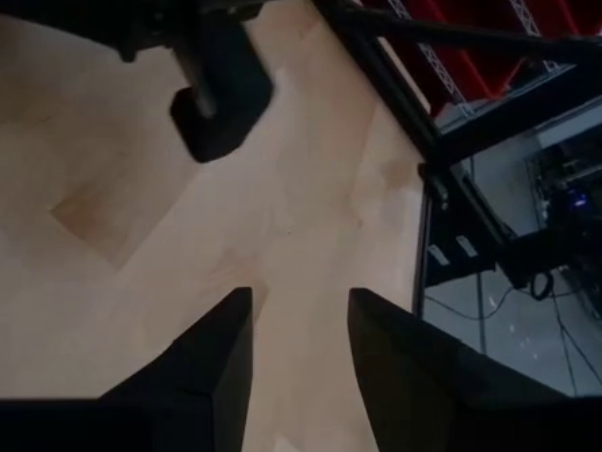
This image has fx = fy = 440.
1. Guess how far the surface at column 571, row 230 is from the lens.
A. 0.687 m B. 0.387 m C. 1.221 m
A
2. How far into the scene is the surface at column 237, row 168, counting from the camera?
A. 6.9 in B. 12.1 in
B
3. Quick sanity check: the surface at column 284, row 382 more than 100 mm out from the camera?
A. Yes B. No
A
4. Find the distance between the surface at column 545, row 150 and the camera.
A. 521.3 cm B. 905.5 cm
A
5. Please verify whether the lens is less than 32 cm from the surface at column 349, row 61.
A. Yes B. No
B
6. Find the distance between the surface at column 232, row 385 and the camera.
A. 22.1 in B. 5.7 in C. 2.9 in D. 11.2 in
C
